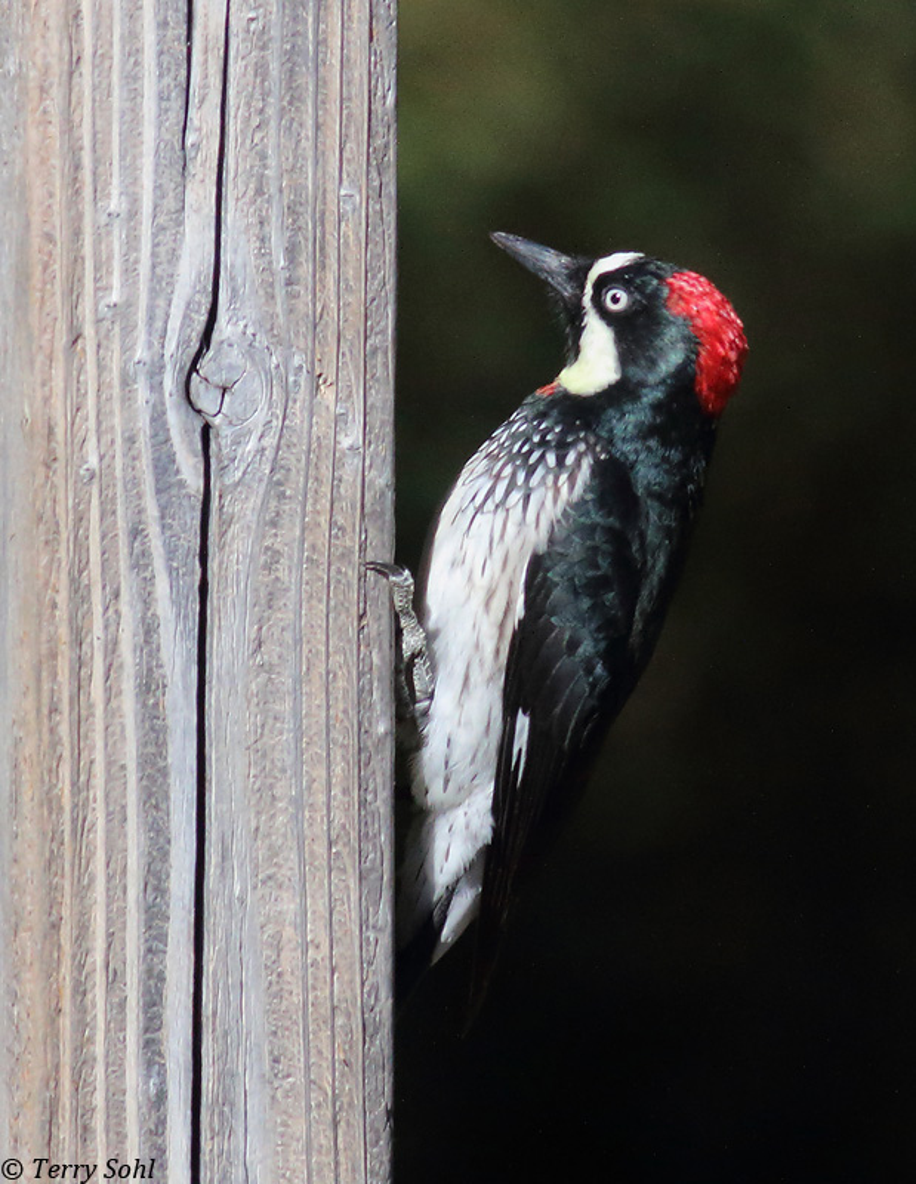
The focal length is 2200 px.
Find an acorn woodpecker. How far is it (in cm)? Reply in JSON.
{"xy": [552, 583], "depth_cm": 55.7}
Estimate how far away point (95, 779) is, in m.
0.40
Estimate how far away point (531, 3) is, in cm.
77.9
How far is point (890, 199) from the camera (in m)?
0.77
